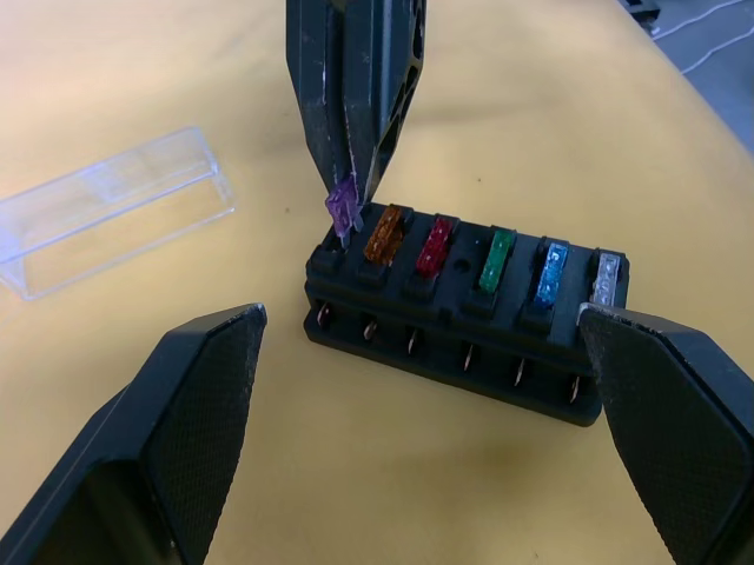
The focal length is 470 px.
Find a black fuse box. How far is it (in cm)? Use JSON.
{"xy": [507, 350], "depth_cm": 12.9}
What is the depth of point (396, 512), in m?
0.12
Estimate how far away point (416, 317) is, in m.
0.14
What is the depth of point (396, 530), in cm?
12.2
